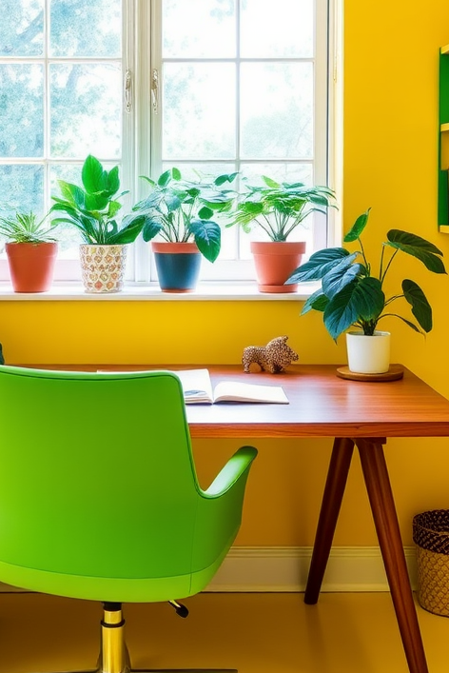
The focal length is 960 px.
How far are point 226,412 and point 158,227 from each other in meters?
0.75

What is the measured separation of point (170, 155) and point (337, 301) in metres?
0.87

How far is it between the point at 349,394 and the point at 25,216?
1139mm

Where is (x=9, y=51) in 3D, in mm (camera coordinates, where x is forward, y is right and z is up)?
(3053, -701, 930)

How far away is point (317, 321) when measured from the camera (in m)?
3.04

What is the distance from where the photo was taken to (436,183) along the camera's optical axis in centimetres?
301

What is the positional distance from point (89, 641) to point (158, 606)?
32cm

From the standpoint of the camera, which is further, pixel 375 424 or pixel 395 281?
pixel 395 281

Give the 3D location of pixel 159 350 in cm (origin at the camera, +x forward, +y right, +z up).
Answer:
(302, -21, -4)

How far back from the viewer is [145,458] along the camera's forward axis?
191cm

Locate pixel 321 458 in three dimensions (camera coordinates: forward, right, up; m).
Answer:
(3.10, 0.30, -0.38)

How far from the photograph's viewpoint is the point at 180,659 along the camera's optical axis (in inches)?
104

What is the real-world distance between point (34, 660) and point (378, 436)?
1122 mm

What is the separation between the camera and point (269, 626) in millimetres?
2869

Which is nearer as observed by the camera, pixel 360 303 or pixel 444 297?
pixel 360 303

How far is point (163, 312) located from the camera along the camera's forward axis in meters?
3.00

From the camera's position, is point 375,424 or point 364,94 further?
point 364,94

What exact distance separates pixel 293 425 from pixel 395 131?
1186 mm

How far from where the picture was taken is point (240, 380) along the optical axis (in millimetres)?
2720

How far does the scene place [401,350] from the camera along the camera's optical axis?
3073 millimetres

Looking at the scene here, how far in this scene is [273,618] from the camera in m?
2.93
